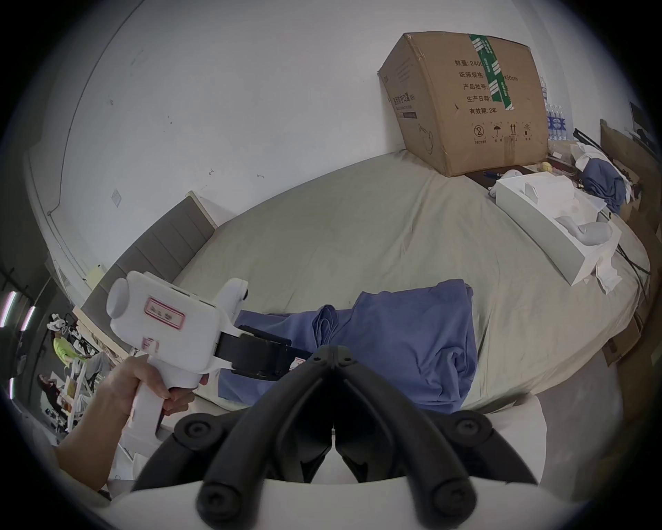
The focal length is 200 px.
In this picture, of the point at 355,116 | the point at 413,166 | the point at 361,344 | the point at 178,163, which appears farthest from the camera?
the point at 178,163

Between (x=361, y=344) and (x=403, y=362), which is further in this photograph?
(x=361, y=344)

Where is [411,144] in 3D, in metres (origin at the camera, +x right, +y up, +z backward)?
(0.419, 0.631, -0.843)

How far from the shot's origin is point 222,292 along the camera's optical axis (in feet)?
0.606

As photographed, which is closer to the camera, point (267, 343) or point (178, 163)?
point (267, 343)

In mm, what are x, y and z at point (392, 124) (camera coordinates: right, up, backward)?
(358, 818, -920)

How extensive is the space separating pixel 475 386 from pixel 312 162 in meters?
1.271

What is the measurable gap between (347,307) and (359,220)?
28.3 cm

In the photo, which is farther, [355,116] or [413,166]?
[355,116]

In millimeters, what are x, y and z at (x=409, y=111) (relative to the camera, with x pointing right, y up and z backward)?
(336, 651, -624)

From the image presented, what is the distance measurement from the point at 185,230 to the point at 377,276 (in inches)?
54.28

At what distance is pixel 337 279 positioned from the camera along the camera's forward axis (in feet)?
1.274

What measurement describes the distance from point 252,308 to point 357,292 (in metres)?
0.250

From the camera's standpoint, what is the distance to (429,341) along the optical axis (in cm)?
18.1

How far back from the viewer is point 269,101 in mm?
860

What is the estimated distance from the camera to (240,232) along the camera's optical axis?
0.948m

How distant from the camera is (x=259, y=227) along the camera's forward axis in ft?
2.800

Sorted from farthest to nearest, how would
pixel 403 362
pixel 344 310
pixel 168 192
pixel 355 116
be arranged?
pixel 168 192 → pixel 355 116 → pixel 344 310 → pixel 403 362

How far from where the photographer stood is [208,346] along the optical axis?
13.9cm

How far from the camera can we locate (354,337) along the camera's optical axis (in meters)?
0.240

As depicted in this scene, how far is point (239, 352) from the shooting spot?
6.19 inches

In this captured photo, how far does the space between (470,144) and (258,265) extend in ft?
2.592

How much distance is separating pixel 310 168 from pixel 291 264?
0.889m
